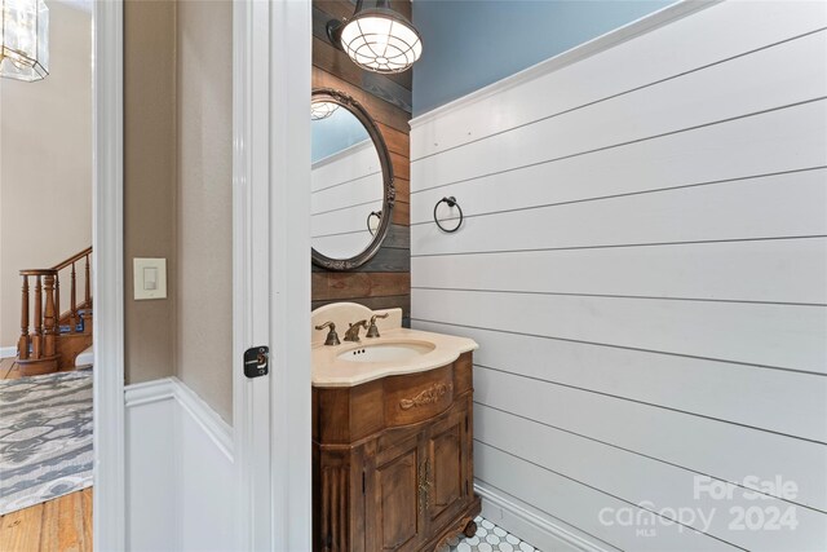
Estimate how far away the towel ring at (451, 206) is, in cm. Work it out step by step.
Edge pixels: (449, 196), (449, 234)
Actual size ≈ 18.2 cm
Size in the image = 234 − 196 = 38 px
Focal length ≈ 360 px
Depth = focal length × actual size ÷ size in the image = 360 × 18.2 ÷ 38 = 172.4 cm
